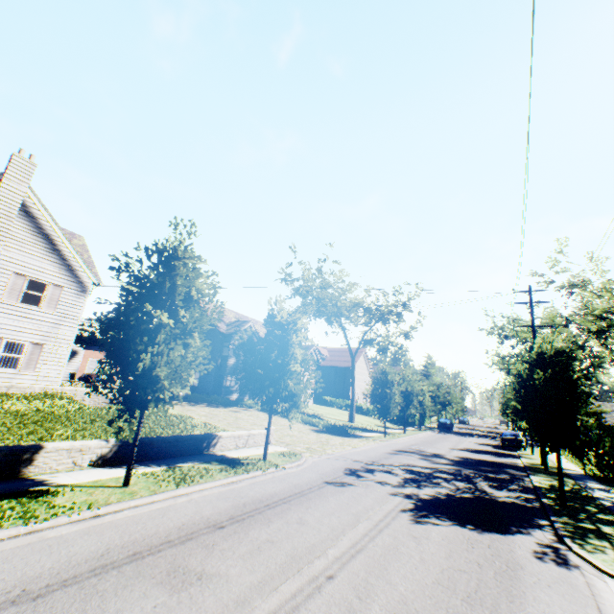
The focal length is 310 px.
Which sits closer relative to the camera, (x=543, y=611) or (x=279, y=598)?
(x=279, y=598)

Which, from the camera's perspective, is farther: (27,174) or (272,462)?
(27,174)

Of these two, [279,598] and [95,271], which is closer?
[279,598]

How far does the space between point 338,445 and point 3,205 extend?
75.2ft

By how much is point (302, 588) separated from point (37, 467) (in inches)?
323

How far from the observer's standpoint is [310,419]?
2748 centimetres

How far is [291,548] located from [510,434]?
3144cm

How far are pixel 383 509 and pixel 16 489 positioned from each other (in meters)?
9.38

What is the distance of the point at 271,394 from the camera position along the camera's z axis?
12.4m

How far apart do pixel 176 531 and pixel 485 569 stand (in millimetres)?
6359

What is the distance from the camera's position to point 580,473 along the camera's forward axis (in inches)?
758

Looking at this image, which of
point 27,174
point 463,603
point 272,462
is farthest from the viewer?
point 27,174

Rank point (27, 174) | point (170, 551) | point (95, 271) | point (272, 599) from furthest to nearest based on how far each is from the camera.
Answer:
point (95, 271)
point (27, 174)
point (170, 551)
point (272, 599)

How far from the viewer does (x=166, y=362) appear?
7965 millimetres

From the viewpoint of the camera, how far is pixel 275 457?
13.9 m

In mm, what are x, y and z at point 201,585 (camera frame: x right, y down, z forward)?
(-1621, 4301, 4738)

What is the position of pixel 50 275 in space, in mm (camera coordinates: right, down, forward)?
(-15034, -1827, 17984)

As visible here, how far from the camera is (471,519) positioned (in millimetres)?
9039

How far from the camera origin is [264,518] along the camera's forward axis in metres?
7.46

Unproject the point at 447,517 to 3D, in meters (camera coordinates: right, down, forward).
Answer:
(4.10, 6.14, 8.95)

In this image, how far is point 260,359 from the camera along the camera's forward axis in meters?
13.4

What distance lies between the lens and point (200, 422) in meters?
19.9

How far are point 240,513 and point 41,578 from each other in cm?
398
